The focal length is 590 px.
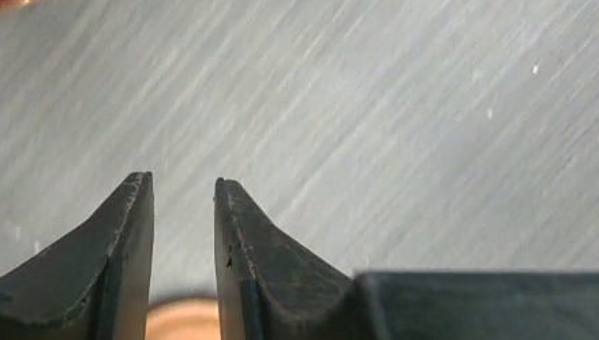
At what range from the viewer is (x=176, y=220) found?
1.083 feet

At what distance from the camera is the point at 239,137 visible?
0.326m

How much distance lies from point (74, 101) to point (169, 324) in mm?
140

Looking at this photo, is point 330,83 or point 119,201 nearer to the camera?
point 119,201

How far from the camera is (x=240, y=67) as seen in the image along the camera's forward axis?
31.7cm

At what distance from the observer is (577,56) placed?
355 millimetres

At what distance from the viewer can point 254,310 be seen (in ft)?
0.217

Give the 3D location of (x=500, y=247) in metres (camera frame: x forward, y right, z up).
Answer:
(0.374, 0.113, -0.044)

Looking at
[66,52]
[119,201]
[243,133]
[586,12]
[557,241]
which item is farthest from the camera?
[557,241]

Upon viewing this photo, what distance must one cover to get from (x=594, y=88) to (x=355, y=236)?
0.517ft

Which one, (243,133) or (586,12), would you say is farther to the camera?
(586,12)

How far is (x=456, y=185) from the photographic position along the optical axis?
35.9 cm

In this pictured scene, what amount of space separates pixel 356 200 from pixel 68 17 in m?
0.189

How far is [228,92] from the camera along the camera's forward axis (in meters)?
0.319

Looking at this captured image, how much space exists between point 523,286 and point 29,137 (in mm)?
309

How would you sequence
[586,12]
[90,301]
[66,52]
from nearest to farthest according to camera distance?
[90,301] → [66,52] → [586,12]

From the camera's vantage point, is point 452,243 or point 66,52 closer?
point 66,52

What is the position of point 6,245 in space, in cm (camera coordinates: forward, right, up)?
(31.3, -16.4, -4.3)

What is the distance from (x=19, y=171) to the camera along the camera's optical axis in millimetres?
305

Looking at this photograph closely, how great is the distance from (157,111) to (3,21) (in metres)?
0.095

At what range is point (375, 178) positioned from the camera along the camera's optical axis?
1.142 ft

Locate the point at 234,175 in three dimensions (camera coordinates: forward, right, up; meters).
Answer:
(0.331, -0.037, -0.003)

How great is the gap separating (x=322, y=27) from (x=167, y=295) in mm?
175
